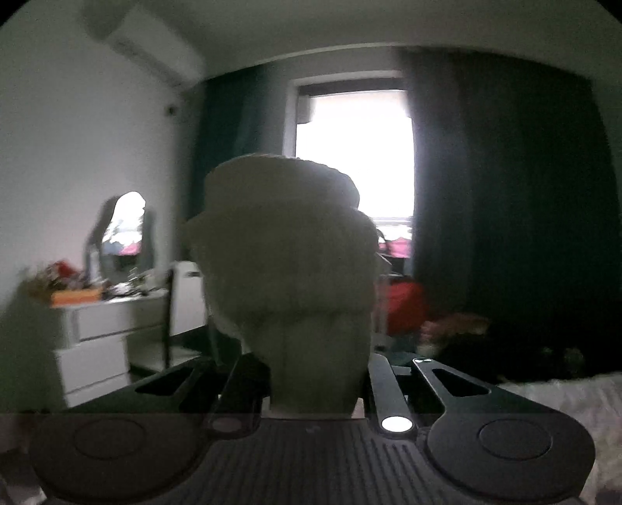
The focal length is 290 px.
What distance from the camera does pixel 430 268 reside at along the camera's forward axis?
1486 mm

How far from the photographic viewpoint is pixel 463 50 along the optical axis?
1317 millimetres

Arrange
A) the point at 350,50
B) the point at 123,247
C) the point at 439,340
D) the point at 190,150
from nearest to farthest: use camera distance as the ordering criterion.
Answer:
the point at 439,340, the point at 123,247, the point at 350,50, the point at 190,150

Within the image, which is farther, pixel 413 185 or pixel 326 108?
pixel 326 108

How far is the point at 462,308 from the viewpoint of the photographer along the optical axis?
1.42 meters

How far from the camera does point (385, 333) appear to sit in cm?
134.6

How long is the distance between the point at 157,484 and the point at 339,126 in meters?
2.15

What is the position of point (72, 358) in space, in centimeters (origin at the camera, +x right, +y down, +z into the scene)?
(-92.5, 34.4, 79.4)

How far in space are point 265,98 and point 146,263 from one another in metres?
1.42

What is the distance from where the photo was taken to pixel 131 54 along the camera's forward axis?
1219 millimetres

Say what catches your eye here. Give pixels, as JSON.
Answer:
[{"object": "bunched pale garment", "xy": [287, 264]}, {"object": "window", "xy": [353, 155]}]

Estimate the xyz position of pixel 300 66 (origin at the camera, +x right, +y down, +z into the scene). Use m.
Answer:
(-0.085, -1.531, 1.798)

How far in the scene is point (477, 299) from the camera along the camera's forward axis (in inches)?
54.89

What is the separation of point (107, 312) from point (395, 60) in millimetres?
2239

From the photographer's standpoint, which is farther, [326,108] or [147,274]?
[326,108]

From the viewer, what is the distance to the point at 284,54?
1.62 meters

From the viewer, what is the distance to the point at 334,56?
1704 millimetres

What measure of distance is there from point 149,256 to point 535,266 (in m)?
2.29
